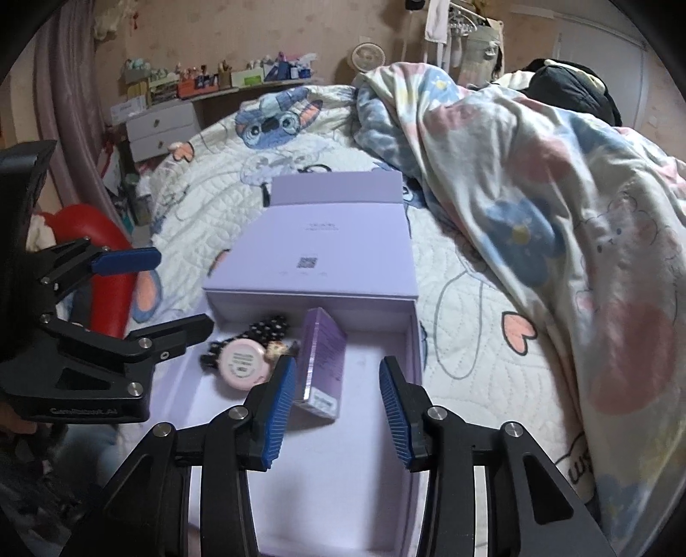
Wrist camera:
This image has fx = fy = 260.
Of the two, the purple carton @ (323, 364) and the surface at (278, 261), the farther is the surface at (278, 261).
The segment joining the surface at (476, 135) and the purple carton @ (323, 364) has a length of 0.430 meters.
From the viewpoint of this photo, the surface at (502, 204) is 0.310 meters away.
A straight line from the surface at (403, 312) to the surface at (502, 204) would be 0.236 meters long.
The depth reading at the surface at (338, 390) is 0.222 meters.
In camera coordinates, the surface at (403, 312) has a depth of 0.243 meters.
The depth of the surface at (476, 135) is 0.345 meters.
